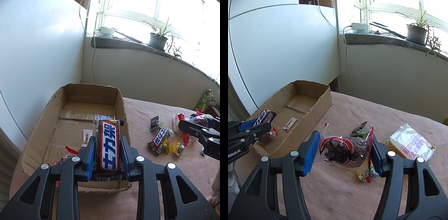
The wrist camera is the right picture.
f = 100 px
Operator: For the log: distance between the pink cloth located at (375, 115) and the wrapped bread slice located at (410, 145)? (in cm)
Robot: Somewhere around 14 cm.
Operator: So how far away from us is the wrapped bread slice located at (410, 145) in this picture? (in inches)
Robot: 7 in.
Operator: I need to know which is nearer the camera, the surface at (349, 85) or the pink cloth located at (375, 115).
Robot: That's the pink cloth located at (375, 115).
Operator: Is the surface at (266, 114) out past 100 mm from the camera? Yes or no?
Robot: yes
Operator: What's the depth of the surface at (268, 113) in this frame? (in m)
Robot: The surface at (268, 113) sits about 0.16 m away.
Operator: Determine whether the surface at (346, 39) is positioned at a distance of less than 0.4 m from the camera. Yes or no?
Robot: no
